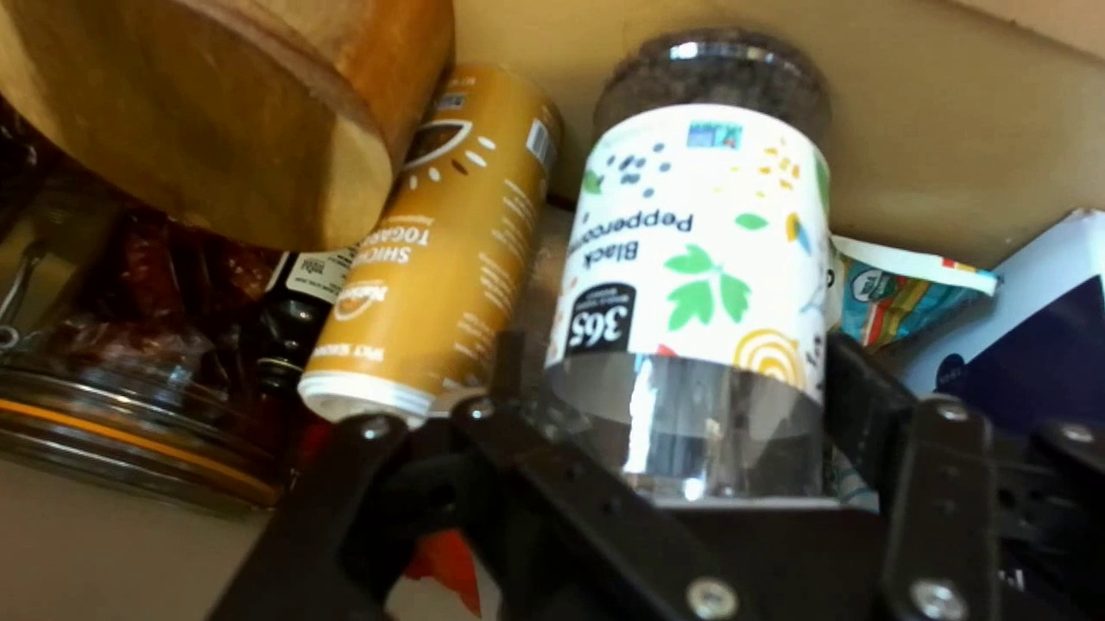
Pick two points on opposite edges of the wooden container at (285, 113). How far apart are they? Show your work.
Physical size ≈ 9.5 cm
Opposite edges: (34, 125), (416, 125)
Size in pixels = 416 - 34 = 382 px
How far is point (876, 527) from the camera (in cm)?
9.2
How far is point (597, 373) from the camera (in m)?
0.127
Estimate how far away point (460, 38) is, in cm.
19.0
